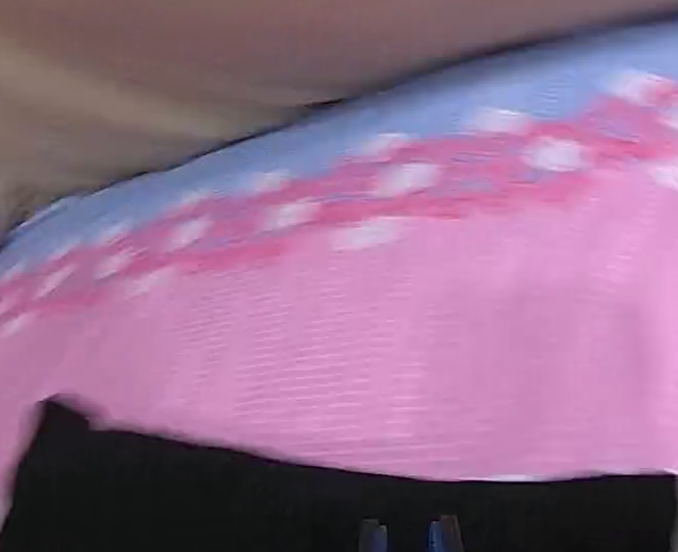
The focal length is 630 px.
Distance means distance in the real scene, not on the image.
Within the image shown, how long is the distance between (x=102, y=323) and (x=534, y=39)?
41.0 centimetres

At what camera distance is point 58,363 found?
45.4 cm

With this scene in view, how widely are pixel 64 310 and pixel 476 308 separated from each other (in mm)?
395

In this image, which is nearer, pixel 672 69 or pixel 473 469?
pixel 473 469

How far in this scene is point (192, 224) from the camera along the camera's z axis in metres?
0.524

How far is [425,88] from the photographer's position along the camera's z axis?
514 mm

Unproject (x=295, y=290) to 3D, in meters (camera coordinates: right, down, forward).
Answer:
(-0.025, 0.008, 0.367)

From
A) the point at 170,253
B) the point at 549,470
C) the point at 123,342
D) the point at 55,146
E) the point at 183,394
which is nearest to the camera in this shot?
the point at 549,470

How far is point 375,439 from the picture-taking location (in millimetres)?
252

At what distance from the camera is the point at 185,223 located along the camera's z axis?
535 mm

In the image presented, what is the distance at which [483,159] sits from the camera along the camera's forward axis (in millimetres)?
390

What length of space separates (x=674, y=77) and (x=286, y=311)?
0.982ft

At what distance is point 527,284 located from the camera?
28.3 centimetres

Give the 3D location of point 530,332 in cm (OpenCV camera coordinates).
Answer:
(8.1, 2.3, 25.9)

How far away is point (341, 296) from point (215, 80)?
12.60 inches

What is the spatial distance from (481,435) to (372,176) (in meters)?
0.247

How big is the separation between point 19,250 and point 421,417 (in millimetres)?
682

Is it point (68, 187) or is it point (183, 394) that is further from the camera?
point (68, 187)

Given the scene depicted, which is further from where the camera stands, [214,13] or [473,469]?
[214,13]

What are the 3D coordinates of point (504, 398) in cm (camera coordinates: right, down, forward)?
(6.5, 4.7, 23.7)

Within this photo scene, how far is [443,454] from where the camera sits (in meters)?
0.230

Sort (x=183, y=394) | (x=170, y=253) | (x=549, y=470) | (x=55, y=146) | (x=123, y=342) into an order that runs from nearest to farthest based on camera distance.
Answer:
1. (x=549, y=470)
2. (x=183, y=394)
3. (x=123, y=342)
4. (x=170, y=253)
5. (x=55, y=146)

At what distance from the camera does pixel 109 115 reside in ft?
2.064
